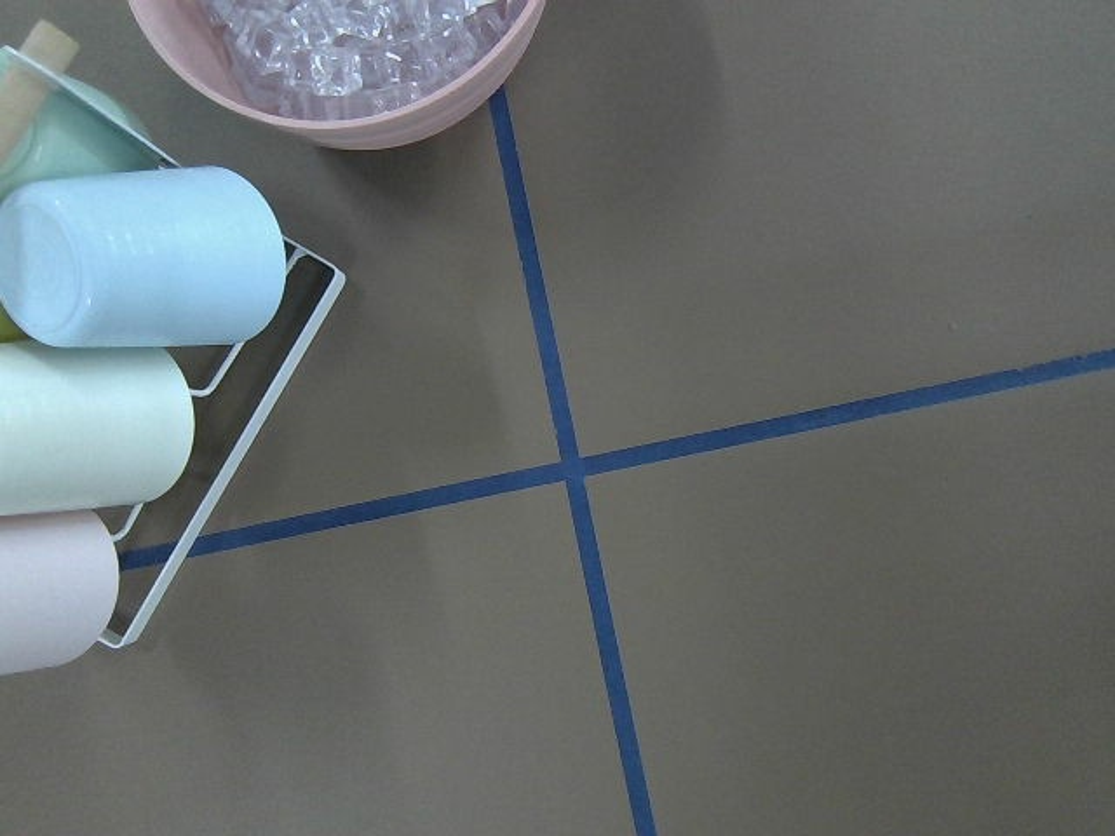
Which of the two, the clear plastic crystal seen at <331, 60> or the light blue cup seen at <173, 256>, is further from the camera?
clear plastic crystal

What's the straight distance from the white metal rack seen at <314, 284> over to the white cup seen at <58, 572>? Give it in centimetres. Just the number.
18.5

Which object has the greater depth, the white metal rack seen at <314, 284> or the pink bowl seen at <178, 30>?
white metal rack

